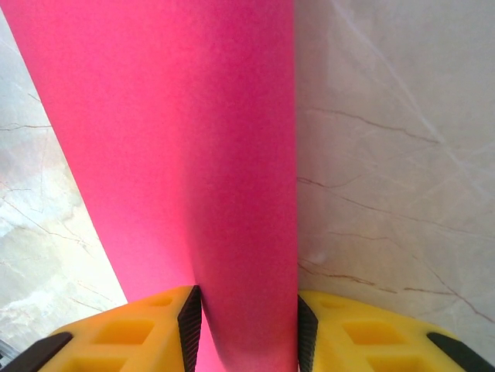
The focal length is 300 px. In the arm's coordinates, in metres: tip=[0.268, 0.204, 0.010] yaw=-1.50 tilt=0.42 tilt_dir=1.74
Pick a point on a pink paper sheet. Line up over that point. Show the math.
Pink paper sheet: pixel (167, 96)
Spot straight below the gripper: (248, 301)
Offset right in the picture ~ -0.019 m
Offset up in the picture ~ 0.060 m
Picture right, in the arm's axes = (cos(yaw), sin(yaw)) = (cos(-1.50), sin(-1.50)) = (0.071, -0.997)
Picture up, in the arm's axes = (-sin(yaw), cos(yaw)) = (0.997, 0.071)
Move = offset right * picture right + offset up * picture up = -0.019 * (0.071, -0.997) + 0.060 * (0.997, 0.071) = (0.058, 0.023) m
Goal = tip + move = (0.268, 0.204) + (0.058, 0.023) = (0.326, 0.227) m
Length of the move = sqrt(0.058**2 + 0.023**2) = 0.062 m
Lined up before moving (within 0.02 m)? 0.062 >= 0.02, so no
